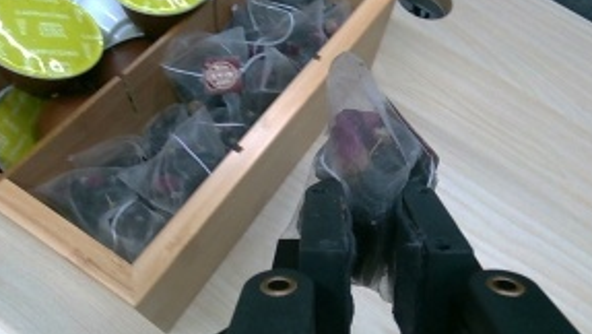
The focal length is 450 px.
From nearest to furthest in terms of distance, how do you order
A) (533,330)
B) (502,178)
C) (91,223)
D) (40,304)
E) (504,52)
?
(533,330)
(91,223)
(40,304)
(502,178)
(504,52)

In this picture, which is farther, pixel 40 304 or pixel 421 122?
pixel 421 122

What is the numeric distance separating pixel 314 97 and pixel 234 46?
0.056 meters

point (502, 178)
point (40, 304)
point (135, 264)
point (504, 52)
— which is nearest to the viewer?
point (135, 264)

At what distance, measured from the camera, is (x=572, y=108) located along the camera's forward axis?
0.343 m

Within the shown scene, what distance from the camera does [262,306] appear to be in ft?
0.216

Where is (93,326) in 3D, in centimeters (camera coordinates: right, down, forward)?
(-10.5, 8.4, 23.7)

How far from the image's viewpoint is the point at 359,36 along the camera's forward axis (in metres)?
0.253

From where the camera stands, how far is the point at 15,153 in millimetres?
233

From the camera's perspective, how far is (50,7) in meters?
0.232

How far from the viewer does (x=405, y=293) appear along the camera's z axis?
0.082 meters

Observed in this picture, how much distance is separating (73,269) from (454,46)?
315mm

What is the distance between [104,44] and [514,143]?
10.98 inches

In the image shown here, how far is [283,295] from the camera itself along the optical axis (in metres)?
0.068

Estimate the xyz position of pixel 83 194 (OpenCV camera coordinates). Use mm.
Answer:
(-102, 14, 222)

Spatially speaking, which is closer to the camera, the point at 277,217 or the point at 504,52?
the point at 277,217

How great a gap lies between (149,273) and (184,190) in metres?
0.045

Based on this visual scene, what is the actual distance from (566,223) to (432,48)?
0.167 metres

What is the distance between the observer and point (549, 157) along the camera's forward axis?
318 mm

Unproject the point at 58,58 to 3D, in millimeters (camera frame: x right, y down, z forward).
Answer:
(-112, -51, 222)

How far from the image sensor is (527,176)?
1.010 feet

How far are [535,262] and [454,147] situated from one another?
0.094 m

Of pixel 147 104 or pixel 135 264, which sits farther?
pixel 147 104
